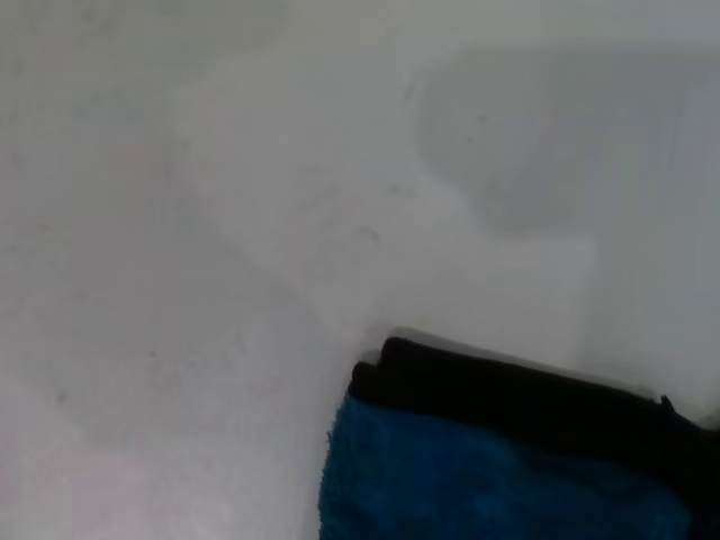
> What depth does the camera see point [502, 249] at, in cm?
20.4 centimetres
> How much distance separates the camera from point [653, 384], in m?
0.210 metres
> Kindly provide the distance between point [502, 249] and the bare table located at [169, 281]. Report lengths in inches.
4.0 inches
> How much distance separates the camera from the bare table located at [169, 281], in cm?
20.7 centimetres
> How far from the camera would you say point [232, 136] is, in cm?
20.0 centimetres
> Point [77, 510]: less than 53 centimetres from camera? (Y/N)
Y
